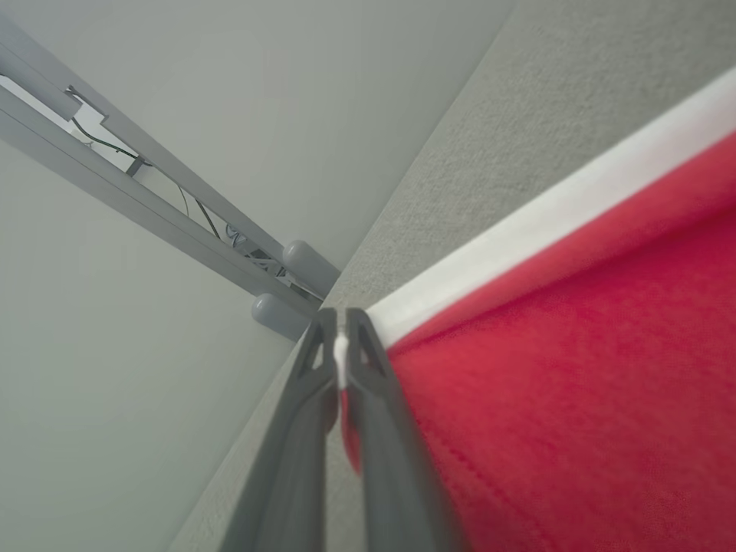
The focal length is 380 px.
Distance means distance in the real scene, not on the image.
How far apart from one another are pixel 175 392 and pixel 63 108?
31.5 cm

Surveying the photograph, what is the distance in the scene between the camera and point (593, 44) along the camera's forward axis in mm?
197

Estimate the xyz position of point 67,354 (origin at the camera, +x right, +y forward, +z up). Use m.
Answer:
(-0.299, 0.348, -0.078)

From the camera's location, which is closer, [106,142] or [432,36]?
[106,142]

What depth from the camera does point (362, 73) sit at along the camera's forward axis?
506mm

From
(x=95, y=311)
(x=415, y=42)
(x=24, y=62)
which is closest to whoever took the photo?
(x=24, y=62)

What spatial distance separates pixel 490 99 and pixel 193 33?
0.308m

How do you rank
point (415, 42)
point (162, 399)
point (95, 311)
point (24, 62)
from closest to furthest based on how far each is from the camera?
point (24, 62), point (95, 311), point (162, 399), point (415, 42)

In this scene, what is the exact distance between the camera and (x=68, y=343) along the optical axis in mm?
347

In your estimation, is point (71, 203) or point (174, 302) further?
point (174, 302)

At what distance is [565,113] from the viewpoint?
0.598 feet

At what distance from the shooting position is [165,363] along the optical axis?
0.417 metres

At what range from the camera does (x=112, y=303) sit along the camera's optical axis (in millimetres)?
367

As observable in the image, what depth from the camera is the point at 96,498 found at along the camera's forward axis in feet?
1.293

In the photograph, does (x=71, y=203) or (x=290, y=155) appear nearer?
(x=71, y=203)

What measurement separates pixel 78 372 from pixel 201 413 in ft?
0.500

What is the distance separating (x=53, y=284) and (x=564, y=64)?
43.4 cm

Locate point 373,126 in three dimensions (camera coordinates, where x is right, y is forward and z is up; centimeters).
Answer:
(0.8, 54.0, 21.1)

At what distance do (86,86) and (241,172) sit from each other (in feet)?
0.529

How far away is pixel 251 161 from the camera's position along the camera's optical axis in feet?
1.428

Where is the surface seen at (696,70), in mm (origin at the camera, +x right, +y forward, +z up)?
(131, 152, 82)

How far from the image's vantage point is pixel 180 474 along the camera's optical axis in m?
0.457

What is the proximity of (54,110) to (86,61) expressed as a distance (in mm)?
51
